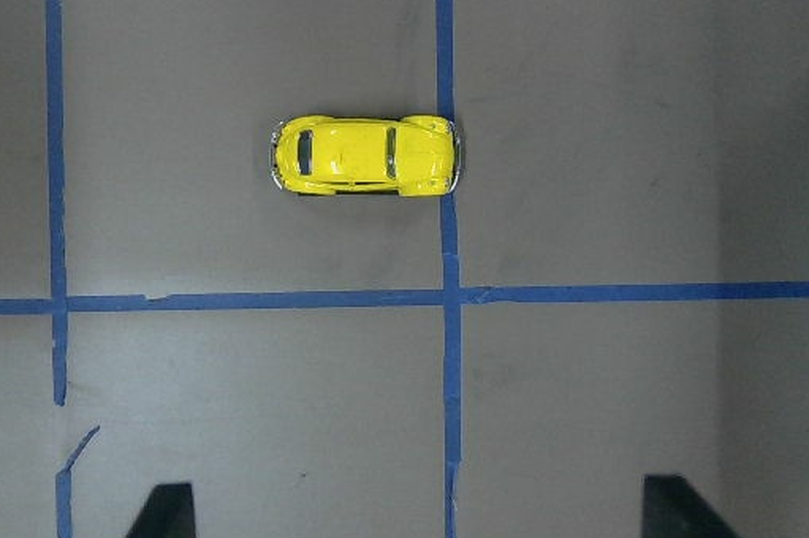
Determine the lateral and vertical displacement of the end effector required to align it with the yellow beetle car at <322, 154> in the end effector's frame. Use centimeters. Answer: Move 3.5 cm to the left and 7.7 cm up.
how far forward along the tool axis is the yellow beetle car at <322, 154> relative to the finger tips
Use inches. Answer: 10.8 in ahead.
